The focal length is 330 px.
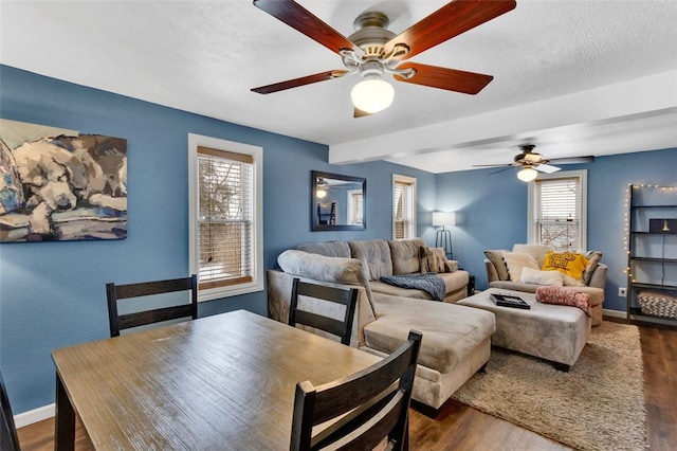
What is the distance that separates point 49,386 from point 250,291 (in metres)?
1.66

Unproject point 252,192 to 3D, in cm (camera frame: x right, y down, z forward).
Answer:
(-94, -36, 357)

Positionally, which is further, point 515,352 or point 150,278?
point 515,352

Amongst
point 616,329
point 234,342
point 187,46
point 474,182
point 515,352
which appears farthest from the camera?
point 474,182

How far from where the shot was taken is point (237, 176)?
11.4 feet

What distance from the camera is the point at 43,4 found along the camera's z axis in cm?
155

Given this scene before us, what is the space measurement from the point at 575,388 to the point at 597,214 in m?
3.40

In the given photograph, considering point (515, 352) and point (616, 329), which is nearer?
point (515, 352)

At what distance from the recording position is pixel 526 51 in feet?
6.45

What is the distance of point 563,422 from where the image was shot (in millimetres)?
2195

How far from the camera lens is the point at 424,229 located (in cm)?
651

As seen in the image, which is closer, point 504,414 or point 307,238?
point 504,414

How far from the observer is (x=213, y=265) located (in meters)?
3.29

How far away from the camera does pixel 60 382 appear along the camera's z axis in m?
1.36

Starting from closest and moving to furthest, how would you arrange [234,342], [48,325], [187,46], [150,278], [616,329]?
[234,342], [187,46], [48,325], [150,278], [616,329]

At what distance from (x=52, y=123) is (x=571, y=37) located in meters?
3.35

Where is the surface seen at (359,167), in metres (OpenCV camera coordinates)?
(0.31, -0.87, 4.94)

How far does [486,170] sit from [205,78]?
207 inches

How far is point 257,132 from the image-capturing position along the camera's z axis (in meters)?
3.59

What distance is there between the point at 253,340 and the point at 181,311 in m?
0.67

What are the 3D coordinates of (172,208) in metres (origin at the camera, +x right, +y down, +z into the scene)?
(-1.47, -0.15, 2.92)

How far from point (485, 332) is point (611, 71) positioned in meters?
2.07

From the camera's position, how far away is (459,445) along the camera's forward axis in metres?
2.01
